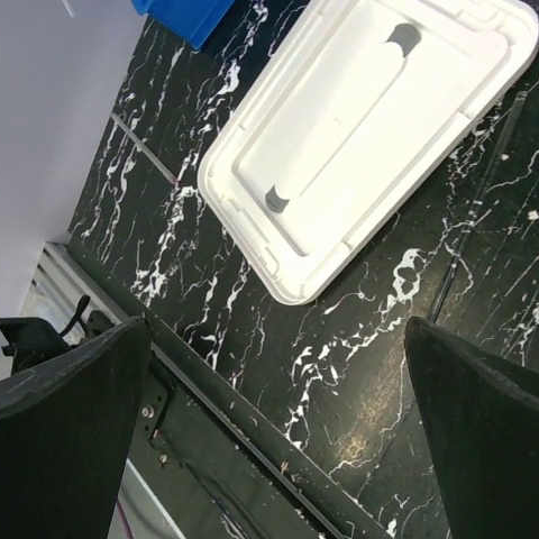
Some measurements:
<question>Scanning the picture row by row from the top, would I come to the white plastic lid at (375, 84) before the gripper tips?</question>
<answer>yes</answer>
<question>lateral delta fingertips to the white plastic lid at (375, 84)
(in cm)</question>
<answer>8.3cm to the right</answer>
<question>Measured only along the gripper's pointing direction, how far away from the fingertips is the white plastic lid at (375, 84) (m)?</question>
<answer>0.294m</answer>
